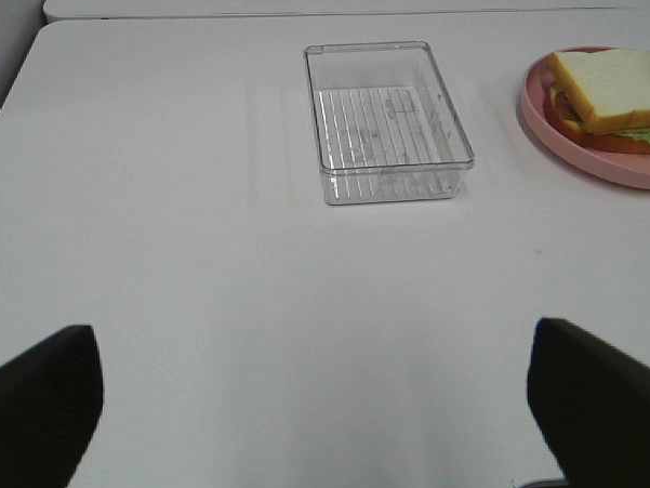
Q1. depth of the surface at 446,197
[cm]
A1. 48.5 cm

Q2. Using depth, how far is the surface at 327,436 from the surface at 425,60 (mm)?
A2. 392 mm

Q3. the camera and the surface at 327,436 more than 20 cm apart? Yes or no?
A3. Yes

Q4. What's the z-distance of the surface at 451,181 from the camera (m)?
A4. 0.469 m

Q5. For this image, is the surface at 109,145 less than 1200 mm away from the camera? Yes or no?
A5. Yes

